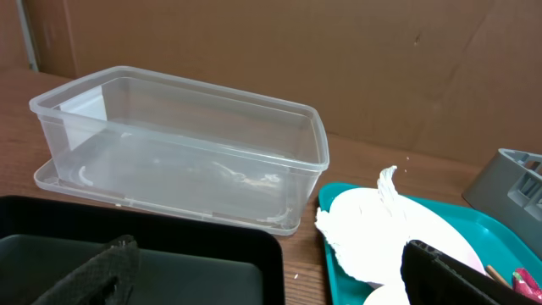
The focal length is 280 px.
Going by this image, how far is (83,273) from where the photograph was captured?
68mm

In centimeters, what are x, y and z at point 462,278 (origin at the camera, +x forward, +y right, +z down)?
(6.7, 4.7, 3.1)

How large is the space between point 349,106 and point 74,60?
23.45 inches

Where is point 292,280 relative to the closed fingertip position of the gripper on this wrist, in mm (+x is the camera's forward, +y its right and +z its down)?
(187, 23, 97)

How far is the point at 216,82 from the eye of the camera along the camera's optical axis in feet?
1.911

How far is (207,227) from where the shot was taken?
266 mm

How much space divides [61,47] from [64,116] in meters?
0.425

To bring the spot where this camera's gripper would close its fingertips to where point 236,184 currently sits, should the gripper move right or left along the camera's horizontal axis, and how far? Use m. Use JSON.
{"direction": "left", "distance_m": 0.037}

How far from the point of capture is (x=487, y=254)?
1.226ft

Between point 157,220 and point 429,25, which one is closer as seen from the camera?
point 157,220

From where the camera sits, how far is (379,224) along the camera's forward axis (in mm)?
359

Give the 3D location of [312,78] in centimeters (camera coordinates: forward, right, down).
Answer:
(56.7, 8.3, -15.5)

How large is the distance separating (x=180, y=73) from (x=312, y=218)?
1.349 ft

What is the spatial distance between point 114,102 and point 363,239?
0.400 m

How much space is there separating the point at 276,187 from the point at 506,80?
1.838 feet

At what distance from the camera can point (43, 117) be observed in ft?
0.879

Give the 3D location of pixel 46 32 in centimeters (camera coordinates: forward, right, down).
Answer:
(55.3, -45.8, -24.5)

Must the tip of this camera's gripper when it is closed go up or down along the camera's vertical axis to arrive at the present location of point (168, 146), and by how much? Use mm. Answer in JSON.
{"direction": "up", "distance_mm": 41}

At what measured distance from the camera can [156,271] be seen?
25.6 cm

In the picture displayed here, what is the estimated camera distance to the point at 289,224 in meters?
0.336

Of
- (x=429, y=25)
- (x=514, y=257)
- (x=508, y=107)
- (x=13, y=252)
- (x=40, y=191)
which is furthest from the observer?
(x=508, y=107)

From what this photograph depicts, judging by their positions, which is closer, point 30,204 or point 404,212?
point 30,204

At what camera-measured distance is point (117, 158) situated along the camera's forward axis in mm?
295

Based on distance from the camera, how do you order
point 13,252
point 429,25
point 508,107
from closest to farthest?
point 13,252 < point 429,25 < point 508,107

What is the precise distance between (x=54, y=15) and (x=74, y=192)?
0.436m

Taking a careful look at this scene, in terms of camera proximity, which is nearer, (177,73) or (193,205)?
(193,205)

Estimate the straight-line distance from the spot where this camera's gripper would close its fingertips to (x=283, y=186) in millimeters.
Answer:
205
